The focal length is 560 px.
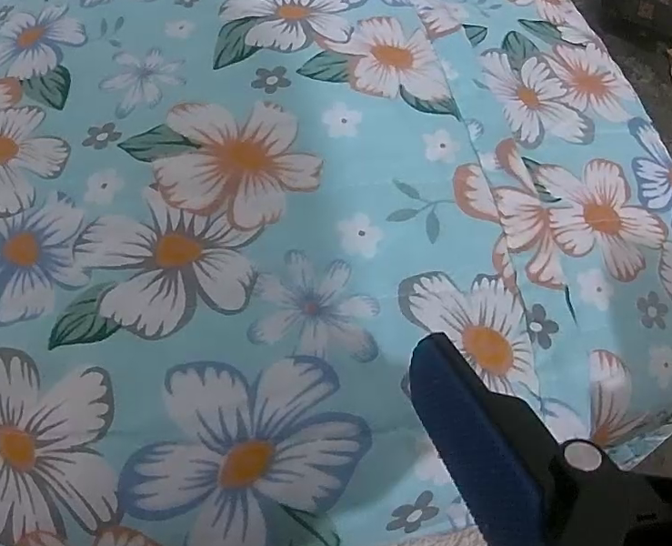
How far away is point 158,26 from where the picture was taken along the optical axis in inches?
10.68

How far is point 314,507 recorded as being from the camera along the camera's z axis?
0.544 ft

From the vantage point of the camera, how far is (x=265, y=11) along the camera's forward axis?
0.919ft

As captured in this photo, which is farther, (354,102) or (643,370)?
(354,102)

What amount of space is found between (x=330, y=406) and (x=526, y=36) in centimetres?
25.5

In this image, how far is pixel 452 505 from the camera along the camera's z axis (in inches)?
6.95

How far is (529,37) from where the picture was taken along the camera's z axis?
31.2 cm

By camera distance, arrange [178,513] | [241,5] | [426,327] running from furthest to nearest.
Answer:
[241,5] > [426,327] > [178,513]

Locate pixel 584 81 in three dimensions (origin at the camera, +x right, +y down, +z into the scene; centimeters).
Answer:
(15.2, -10.3, 29.3)

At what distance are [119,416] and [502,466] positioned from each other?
0.129 m

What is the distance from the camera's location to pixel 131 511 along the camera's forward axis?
154 millimetres

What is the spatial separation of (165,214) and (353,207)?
75 millimetres

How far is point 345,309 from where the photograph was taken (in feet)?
0.658

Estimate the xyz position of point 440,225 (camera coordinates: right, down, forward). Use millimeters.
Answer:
(43, -18, 223)

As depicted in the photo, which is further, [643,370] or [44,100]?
[44,100]

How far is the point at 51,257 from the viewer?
0.197 metres

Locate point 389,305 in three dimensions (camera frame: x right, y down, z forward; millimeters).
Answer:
(20, 12, 203)

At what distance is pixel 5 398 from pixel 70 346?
0.099ft

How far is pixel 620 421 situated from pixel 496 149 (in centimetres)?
13.2

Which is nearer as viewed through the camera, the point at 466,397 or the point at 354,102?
the point at 466,397

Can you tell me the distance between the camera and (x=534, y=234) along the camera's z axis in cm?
22.9

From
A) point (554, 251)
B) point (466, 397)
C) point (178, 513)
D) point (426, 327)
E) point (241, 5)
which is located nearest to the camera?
point (466, 397)

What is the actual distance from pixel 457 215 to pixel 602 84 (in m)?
0.154
